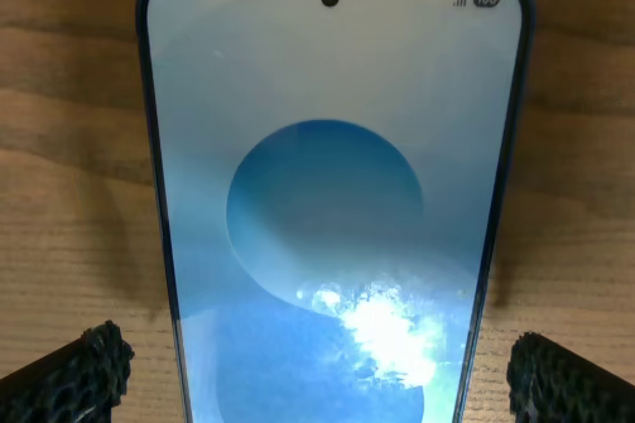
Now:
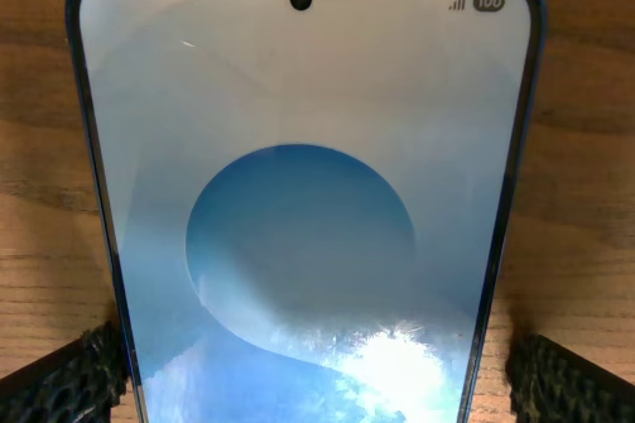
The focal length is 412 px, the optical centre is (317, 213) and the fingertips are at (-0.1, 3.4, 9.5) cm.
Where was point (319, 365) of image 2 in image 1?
[338, 319]
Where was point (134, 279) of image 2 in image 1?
[181, 243]
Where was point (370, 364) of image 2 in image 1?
[383, 318]
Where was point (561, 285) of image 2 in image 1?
[554, 252]
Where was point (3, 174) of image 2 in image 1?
[70, 149]
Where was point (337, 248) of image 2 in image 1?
[357, 211]
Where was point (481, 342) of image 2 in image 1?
[482, 301]
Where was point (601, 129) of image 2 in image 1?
[587, 111]
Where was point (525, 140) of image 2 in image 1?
[519, 119]
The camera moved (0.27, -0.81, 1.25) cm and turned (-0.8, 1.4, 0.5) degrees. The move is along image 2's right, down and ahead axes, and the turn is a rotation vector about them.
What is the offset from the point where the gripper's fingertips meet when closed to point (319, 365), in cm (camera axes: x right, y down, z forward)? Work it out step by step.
Match in image 1: (338, 319)
Lens distortion: small
Corrected for the turn = (338, 319) rotated by (0.8, -1.4, -0.5) degrees = (329, 313)
Parallax in y = 313 − 365 = -52 px
Pixels from centre = 313 − 213 = 100 px
Depth = (focal length × move down − pixels from centre × move ahead) / parallax = (412 × (-0.81) − 100 × 1.25) / (-52) = (-333.72 − 125) / (-52) = -458.72 / (-52) = 8.8 cm
Right of the camera = (x − centre x) × depth / focal length = (319 − 317) × 8.8 / 412 = 0.0 cm
Down from the camera = (y − centre y) × depth / focal length = (365 − 213) × 8.8 / 412 = 3.2 cm
Offset = (right, down, depth) − fingertips = (0.0, 3.2, 8.8) − (-0.1, 3.4, 9.5) = (0.1, -0.2, -0.7) cm
Would closing now pinch that exact spot? yes
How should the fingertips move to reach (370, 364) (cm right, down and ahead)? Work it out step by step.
Match in image 1: (383, 318)
Lens distortion: small
Corrected for the turn = (383, 318) rotated by (0.8, -1.4, -0.5) degrees = (373, 311)
Parallax in y = 311 − 364 = -53 px
Pixels from centre = 311 − 213 = 98 px
Depth = (focal length × move down − pixels from centre × move ahead) / parallax = (412 × (-0.81) − 98 × 1.25) / (-53) = (-333.72 − 122.5) / (-53) = -456.22 / (-53) = 8.6 cm
Right of the camera = (x − centre x) × depth / focal length = (370 − 317) × 8.6 / 412 = 1.1 cm
Down from the camera = (y − centre y) × depth / focal length = (364 − 213) × 8.6 / 412 = 3.2 cm
Offset = (right, down, depth) − fingertips = (1.1, 3.2, 8.6) − (-0.1, 3.4, 9.5) = (1.2, -0.2, -0.9) cm
Would closing now pinch that exact spot? yes
